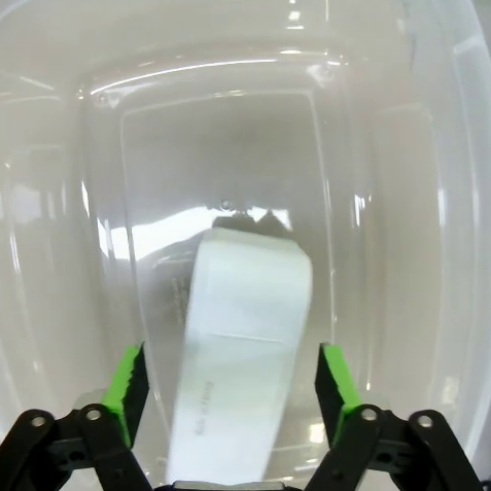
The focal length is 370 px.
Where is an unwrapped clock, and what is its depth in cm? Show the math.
Location: (241, 336)
Opposite edges: (183, 351), (294, 369)
Apparent span = √((294 - 183)² + (369 - 351)²) = 112 px
Real span ≈ 4.8 cm
Depth = focal length × real span / apparent span = 370 × 4.8 / 112 = 15.9 cm
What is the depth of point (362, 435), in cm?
8.2
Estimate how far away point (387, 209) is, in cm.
19.9
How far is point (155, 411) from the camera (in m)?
0.240
